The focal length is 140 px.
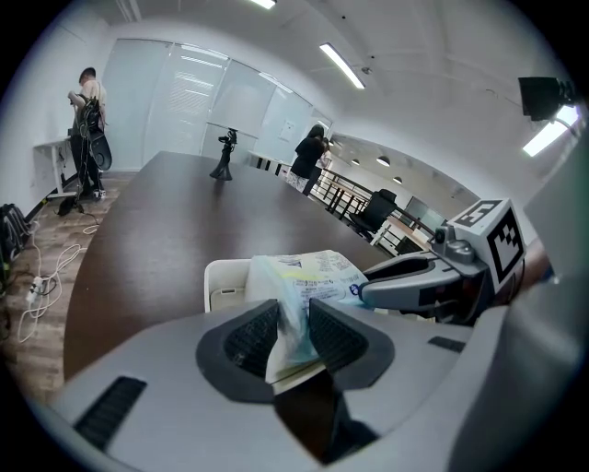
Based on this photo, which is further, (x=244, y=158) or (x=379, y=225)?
(x=244, y=158)

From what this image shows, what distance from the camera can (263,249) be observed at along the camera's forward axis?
0.278 metres

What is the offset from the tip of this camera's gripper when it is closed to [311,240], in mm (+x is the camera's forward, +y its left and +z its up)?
(280, -41, 35)

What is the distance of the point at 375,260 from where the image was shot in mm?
458

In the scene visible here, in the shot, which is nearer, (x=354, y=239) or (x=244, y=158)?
(x=354, y=239)

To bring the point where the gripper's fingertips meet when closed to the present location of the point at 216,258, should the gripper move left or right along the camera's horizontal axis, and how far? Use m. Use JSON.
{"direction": "left", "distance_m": 0.135}

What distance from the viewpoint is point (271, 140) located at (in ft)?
9.198

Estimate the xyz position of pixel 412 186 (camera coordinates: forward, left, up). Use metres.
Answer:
(4.579, -4.925, 1.961)

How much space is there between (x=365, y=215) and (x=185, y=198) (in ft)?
9.364

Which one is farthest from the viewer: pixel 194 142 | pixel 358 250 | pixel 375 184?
pixel 375 184

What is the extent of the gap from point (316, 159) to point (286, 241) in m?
2.073

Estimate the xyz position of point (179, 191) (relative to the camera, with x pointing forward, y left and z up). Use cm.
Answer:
(31.5, 32.3, 11.9)

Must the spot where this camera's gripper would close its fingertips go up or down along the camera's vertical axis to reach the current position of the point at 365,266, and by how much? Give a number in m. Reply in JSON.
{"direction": "down", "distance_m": 0.047}

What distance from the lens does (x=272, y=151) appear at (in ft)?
9.817

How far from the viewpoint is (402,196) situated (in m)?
5.303

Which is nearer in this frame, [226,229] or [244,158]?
[226,229]

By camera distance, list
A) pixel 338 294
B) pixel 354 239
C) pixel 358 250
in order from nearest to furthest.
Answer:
pixel 338 294, pixel 358 250, pixel 354 239

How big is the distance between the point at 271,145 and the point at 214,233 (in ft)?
10.955

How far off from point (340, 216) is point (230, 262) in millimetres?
3564

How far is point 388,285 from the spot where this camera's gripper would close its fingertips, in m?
0.082

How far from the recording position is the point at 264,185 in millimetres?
654

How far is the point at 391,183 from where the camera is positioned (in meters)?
5.248

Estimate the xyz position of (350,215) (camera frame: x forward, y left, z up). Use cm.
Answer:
(238.0, -100.4, 33.3)

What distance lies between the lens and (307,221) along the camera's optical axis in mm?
491

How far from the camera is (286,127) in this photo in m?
2.788

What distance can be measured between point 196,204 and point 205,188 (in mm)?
122

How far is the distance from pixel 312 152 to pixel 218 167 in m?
1.780
